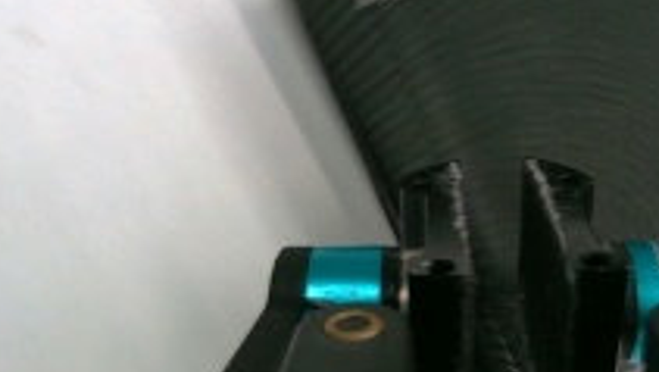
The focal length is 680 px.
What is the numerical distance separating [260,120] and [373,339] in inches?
2.94

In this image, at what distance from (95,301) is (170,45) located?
0.172 ft

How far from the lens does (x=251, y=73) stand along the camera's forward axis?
0.142 meters

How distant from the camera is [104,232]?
126mm

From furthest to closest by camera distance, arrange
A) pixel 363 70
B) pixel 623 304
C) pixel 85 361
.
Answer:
1. pixel 363 70
2. pixel 85 361
3. pixel 623 304

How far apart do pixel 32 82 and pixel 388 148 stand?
66 mm

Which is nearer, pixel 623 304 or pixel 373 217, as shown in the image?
pixel 623 304

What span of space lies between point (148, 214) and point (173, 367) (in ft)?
0.092

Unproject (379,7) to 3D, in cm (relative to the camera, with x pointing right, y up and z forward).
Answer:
(1.1, 3.6, 14.2)

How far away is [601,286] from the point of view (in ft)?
0.256

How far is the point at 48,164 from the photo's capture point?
0.426ft

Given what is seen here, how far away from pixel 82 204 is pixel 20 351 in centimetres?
2.7

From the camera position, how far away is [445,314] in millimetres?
81

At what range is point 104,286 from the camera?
122 mm

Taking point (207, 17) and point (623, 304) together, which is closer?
point (623, 304)

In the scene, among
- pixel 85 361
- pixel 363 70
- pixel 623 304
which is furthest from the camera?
pixel 363 70

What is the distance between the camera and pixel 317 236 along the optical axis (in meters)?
0.130

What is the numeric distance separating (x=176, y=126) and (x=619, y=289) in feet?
0.291

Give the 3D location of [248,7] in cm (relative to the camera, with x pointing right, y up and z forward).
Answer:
(-1.6, 3.6, 14.8)

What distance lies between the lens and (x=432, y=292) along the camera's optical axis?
0.263 feet

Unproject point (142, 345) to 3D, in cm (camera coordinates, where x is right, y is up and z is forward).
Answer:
(-3.1, -2.7, 11.9)

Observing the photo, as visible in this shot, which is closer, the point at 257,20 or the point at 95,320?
the point at 95,320

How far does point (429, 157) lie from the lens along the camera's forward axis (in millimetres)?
127
